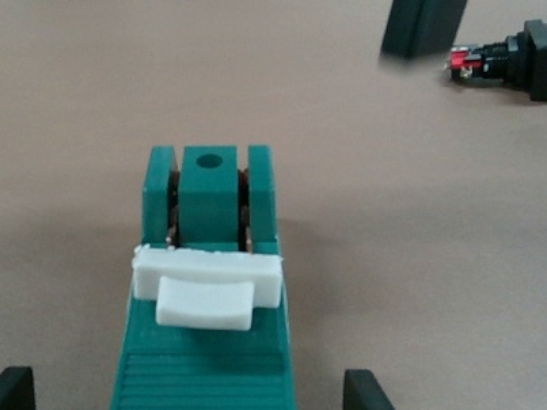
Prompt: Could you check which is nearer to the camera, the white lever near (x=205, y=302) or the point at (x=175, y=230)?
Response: white lever near (x=205, y=302)

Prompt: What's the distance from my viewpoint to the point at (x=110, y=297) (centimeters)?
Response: 18.4

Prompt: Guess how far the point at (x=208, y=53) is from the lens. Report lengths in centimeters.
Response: 37.8

